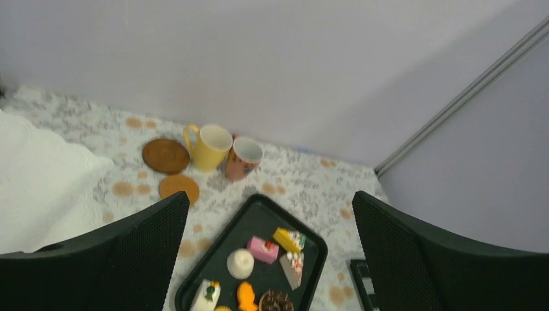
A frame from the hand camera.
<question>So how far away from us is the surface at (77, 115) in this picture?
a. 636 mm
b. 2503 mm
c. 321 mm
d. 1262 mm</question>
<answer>a.</answer>
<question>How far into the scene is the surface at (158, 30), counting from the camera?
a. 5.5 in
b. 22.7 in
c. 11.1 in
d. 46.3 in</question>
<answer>b.</answer>
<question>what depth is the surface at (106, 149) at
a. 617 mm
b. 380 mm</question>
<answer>a.</answer>
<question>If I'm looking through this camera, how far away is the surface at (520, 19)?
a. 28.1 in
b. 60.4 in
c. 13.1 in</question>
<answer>a.</answer>
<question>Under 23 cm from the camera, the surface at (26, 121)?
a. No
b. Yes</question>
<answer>a.</answer>
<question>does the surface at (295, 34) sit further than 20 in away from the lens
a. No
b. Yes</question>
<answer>b.</answer>
